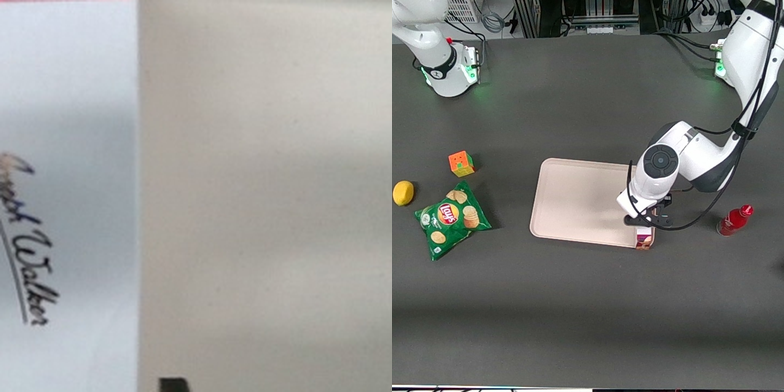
Question: What is the distance between the camera and the red cookie box at (13, 209)?
a) 11.7 cm
b) 22.7 cm
c) 44.2 cm
Answer: a)

Question: I'd like the distance from the camera to the spot at pixel (348, 180).
a) 12.1 cm
b) 23.7 cm
c) 6.2 cm
d) 46.1 cm
Answer: b)

Question: the depth at the spot at pixel (56, 266)?
a) 7.4 cm
b) 4.5 cm
c) 12.1 cm
Answer: c)

Question: The spot at pixel (247, 244) and the spot at pixel (51, 279): which of them is farther from the lens?
a) the spot at pixel (51, 279)
b) the spot at pixel (247, 244)
Answer: b)

Question: Which of the spot at pixel (270, 29) or the spot at pixel (78, 297) is the shorter distance from the camera?
a) the spot at pixel (270, 29)
b) the spot at pixel (78, 297)
Answer: b)

Question: Estimate the distance from the camera to the spot at pixel (349, 150).
a) 23.5 cm
b) 15.0 cm
Answer: a)

